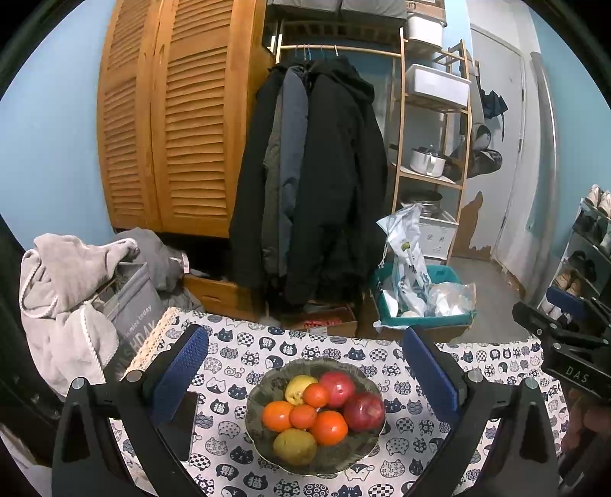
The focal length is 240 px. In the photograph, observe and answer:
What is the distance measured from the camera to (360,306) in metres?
0.87

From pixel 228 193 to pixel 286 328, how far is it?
556mm

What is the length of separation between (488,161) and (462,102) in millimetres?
274

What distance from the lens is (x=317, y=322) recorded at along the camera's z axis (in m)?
0.90

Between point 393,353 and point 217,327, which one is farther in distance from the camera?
point 217,327

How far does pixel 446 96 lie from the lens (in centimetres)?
54.5

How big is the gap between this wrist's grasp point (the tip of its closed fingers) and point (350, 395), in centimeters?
31.5

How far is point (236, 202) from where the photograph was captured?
0.67 meters

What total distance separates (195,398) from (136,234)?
65.1cm

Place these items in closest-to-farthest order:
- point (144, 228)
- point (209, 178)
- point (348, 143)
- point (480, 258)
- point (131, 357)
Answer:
1. point (131, 357)
2. point (348, 143)
3. point (209, 178)
4. point (144, 228)
5. point (480, 258)

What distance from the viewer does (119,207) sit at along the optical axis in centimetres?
80.4

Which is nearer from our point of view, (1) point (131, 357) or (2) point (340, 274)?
(1) point (131, 357)

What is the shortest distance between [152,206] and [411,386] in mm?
1014

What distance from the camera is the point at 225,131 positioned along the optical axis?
1.993ft

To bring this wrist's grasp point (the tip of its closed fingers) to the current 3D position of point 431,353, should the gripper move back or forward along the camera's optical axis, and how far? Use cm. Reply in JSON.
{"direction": "back", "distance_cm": 4.9}

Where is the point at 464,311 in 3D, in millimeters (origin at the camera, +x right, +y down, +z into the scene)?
(527, 174, 626)

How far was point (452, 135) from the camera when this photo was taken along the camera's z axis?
0.85 metres

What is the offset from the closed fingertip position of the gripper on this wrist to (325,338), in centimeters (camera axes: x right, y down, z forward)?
(5.1, 14.9, 38.2)

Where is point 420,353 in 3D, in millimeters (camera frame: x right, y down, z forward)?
(52, 42, 88)

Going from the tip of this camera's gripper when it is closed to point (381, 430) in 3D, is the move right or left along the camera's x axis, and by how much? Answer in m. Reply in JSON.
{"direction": "right", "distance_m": 0.127}

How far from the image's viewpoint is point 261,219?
65.7 centimetres

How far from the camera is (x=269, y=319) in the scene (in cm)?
102.4

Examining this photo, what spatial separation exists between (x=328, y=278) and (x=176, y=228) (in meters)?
0.61

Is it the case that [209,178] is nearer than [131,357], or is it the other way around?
[131,357]

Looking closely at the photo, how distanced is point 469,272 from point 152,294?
192.0cm

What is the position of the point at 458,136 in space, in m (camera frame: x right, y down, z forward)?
(0.745, -0.586, 0.836)

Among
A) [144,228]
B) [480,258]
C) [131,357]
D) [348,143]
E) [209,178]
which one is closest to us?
[131,357]
